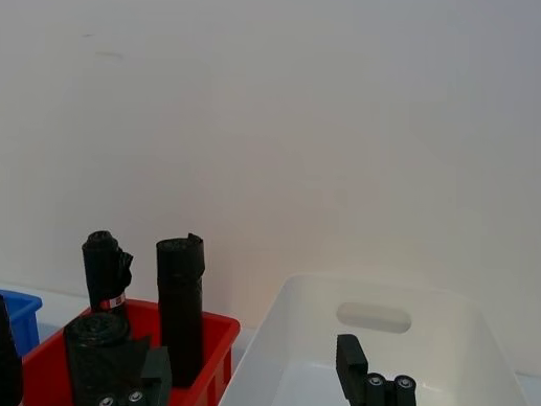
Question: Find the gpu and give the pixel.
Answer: gpu not visible

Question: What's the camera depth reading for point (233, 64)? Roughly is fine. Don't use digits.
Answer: four hundred seventy millimetres

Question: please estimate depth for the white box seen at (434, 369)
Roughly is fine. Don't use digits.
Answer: four hundred forty-three millimetres

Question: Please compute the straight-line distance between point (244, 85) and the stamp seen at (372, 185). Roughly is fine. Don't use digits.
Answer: can't see any stamp

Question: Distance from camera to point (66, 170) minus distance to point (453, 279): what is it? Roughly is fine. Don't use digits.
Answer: eighty-one millimetres

